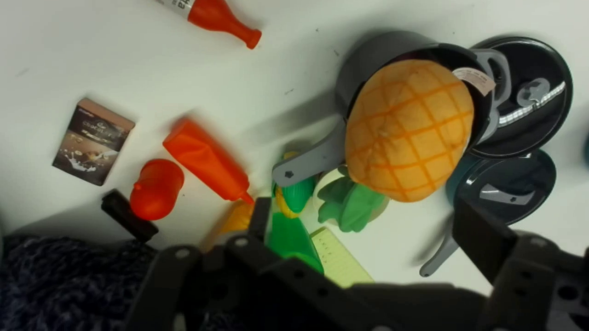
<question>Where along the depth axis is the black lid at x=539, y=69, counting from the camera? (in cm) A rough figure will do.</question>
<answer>about 32 centimeters</answer>
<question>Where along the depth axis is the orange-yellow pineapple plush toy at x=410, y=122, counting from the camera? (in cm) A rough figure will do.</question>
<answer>about 21 centimeters</answer>
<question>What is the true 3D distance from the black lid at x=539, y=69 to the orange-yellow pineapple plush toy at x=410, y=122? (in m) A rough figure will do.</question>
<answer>about 0.20 meters</answer>
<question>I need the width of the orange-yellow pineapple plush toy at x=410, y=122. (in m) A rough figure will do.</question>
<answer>about 0.08 meters</answer>
